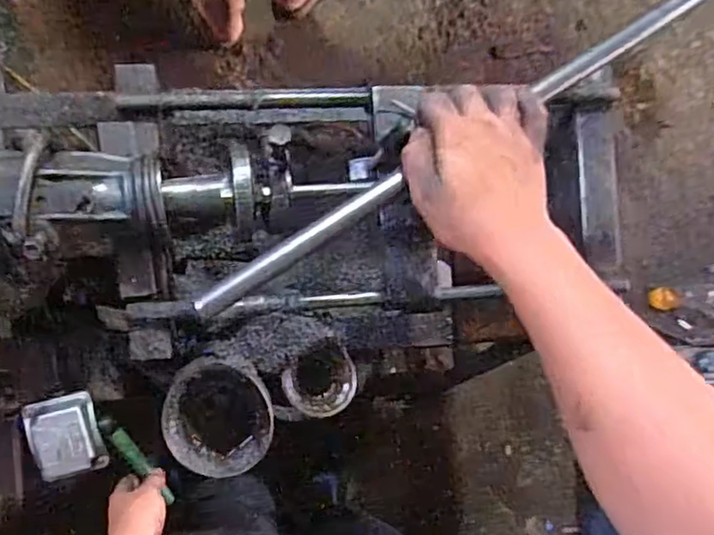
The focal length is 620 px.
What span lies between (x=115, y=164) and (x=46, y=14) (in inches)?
38.47

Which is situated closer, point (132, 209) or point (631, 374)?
point (631, 374)

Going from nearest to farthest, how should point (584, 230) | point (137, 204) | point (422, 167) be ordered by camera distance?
point (422, 167) → point (137, 204) → point (584, 230)

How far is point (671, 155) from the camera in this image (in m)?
1.605

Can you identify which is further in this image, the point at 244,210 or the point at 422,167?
the point at 244,210

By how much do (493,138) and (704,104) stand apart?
138.7cm

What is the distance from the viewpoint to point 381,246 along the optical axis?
639mm

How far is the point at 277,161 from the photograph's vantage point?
1.881 ft

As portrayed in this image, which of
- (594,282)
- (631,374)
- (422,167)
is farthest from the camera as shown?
(422,167)

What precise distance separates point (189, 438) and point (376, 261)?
274mm

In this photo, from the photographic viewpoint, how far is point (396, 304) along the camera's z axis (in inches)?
25.18

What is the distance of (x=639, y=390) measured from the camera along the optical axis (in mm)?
337

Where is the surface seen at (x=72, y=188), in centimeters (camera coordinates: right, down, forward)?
(-24.9, -6.6, 52.9)

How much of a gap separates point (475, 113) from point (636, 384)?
0.709 ft

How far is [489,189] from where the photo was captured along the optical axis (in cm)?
43.7

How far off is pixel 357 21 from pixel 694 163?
85.8 centimetres

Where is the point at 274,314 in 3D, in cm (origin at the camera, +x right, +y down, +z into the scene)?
(-8.7, 5.1, 62.7)

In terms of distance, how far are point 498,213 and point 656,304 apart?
50.02 inches

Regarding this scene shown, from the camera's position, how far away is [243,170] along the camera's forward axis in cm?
56.0

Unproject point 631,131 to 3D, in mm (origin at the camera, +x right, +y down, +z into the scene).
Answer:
(627, -301, 1606)

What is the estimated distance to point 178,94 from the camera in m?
0.650

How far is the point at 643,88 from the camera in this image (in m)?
1.589
